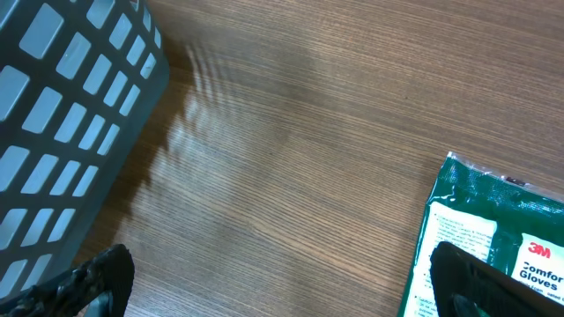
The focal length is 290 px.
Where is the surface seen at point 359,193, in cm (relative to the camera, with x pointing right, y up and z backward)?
(6.8, -3.1, -25.8)

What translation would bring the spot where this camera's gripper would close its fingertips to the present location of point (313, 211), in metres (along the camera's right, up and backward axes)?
(0.028, -0.013, -0.162)

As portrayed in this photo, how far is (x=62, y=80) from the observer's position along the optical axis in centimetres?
16.9

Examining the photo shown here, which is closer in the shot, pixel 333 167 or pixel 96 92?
pixel 96 92

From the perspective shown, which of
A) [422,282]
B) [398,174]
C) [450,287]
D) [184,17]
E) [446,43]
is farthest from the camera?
[184,17]

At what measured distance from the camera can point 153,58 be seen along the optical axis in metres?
0.252

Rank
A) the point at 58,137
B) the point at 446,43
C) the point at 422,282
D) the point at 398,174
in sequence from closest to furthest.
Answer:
the point at 58,137, the point at 422,282, the point at 398,174, the point at 446,43

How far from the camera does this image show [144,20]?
22.3 centimetres

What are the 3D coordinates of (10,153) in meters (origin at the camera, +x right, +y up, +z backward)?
(-0.150, 0.003, -0.155)

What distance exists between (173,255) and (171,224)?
28 mm

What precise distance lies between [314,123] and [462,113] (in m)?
0.140

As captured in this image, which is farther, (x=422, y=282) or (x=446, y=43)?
(x=446, y=43)

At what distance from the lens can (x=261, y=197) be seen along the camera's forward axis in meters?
0.264

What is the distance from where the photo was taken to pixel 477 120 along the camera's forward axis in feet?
0.872

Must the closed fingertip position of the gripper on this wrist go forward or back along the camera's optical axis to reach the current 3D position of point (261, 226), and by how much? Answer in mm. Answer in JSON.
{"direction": "forward", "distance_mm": 163}

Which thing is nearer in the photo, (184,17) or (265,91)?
(265,91)

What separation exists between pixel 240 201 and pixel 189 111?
0.107 meters

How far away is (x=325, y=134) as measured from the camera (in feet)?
0.898

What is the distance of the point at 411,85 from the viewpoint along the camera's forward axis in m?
0.279

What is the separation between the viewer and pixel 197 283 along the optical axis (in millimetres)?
251

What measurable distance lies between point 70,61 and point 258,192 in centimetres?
16.8

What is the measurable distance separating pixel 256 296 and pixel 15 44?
9.05 inches

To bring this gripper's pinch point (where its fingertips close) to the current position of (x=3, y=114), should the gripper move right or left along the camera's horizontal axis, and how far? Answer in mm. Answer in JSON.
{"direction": "left", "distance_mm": 142}

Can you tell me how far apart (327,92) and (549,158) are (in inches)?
8.15

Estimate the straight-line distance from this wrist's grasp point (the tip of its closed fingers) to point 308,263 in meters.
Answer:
0.164

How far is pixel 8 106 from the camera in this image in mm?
145

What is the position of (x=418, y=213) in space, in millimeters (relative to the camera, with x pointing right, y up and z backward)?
(118, -48, -250)
